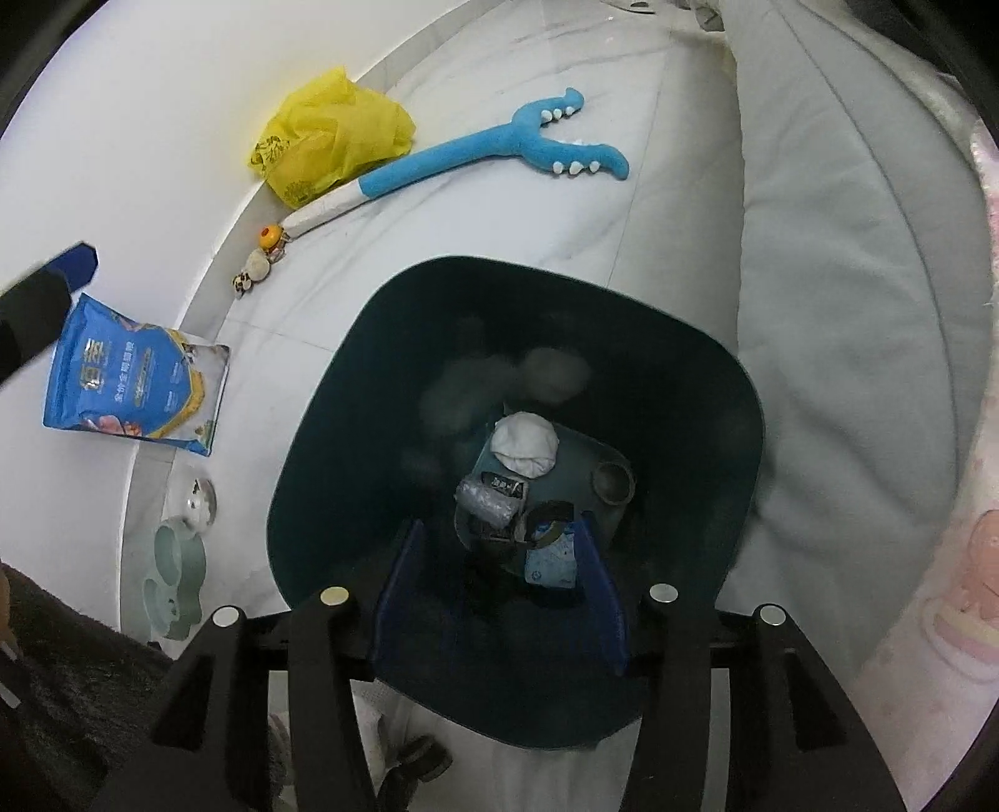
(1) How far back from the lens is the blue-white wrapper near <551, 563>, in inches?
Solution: Maybe 15.6 inches.
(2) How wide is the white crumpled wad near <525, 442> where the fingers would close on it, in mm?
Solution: 75 millimetres wide.
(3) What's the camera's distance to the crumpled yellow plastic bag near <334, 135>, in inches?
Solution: Depth: 19.8 inches.
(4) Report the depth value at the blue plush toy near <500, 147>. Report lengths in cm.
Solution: Somewhere near 54.3 centimetres.
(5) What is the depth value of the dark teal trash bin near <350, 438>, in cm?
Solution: The camera is 23.0 centimetres from the dark teal trash bin near <350, 438>.
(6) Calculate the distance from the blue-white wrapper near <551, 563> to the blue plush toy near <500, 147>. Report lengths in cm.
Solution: That's roughly 64.7 centimetres.
